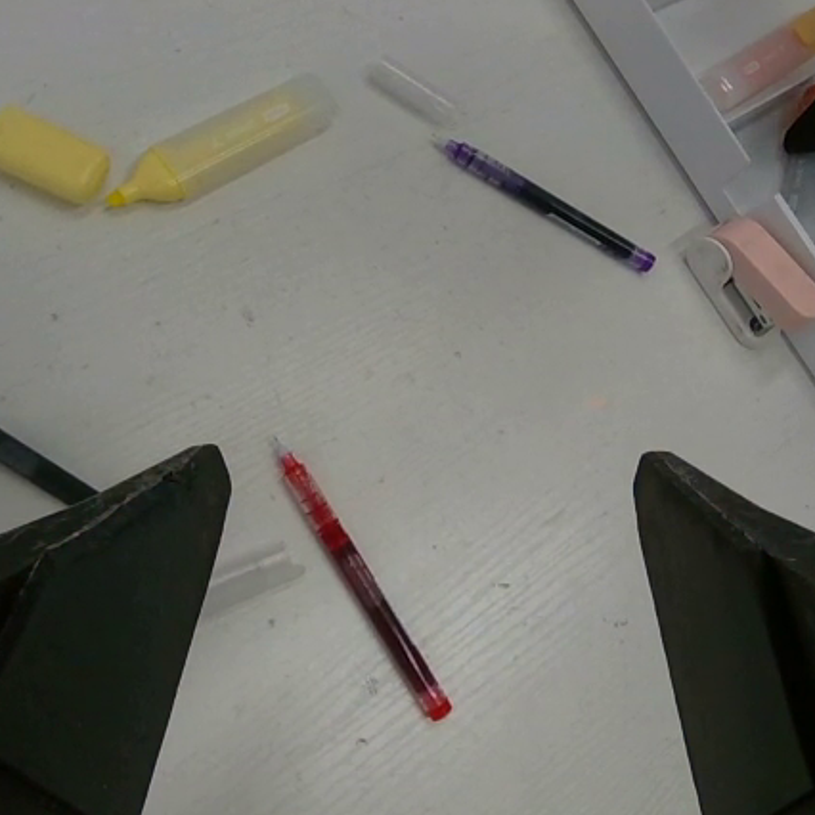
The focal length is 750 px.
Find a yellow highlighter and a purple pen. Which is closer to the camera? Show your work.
Yellow highlighter: at (249, 134), depth ≈ 31.0 cm
Purple pen: at (462, 154), depth ≈ 34.6 cm
Compare the depths: 31.0 < 34.6
Closer: yellow highlighter
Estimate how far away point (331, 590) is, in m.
0.286
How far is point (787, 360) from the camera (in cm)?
39.3
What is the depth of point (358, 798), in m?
0.273
